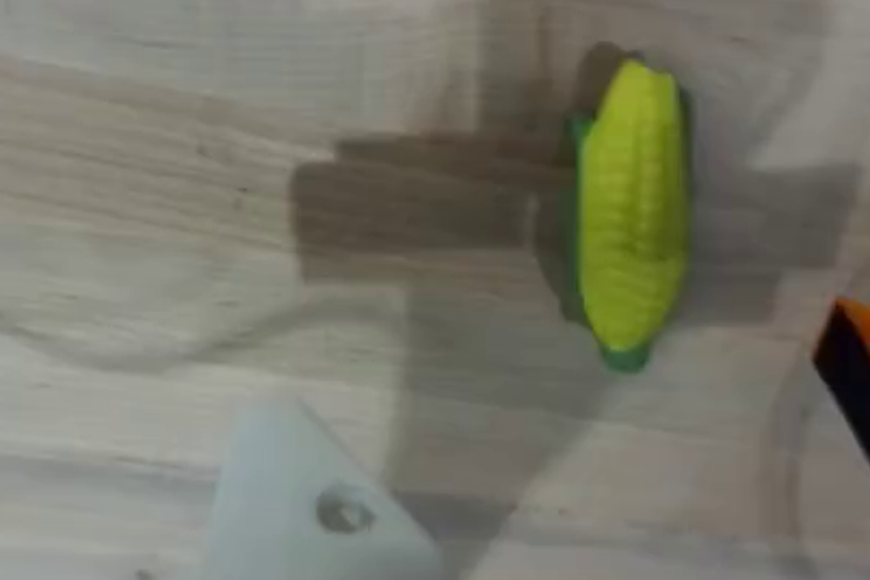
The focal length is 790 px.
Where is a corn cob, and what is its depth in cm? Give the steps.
Position in the image: (633, 206)
Opposite edges: (577, 214), (689, 218)
Apparent span = √((689 - 577)² + (218 - 214)²) = 112 px
Real span ≈ 3.1 cm
Distance from the camera = focal length · real span / apparent span = 790 · 3.1 / 112 = 21.9 cm
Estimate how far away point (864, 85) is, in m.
0.24
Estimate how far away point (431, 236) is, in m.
0.25
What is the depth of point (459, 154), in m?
0.24
